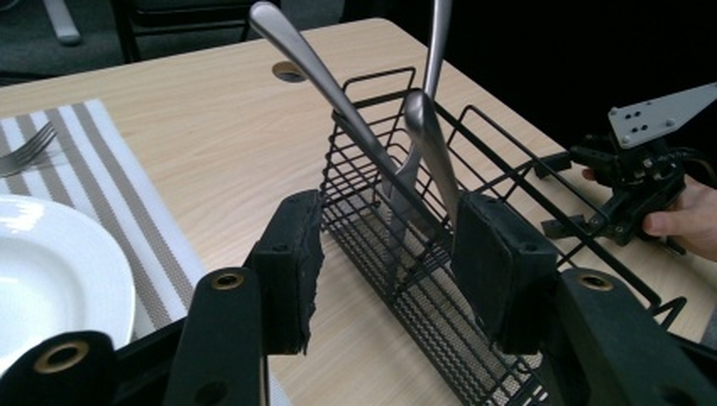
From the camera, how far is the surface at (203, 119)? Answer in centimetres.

Estimated at 39.3 centimetres.

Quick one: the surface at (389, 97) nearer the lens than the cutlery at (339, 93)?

no

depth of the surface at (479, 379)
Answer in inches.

The camera is 10.8 inches from the surface at (479, 379).

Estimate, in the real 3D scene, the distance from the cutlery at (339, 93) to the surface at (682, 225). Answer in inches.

Estimated: 13.1 inches.

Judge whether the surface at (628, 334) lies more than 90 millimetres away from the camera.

no

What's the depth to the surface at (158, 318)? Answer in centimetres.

Its depth is about 25.9 centimetres.

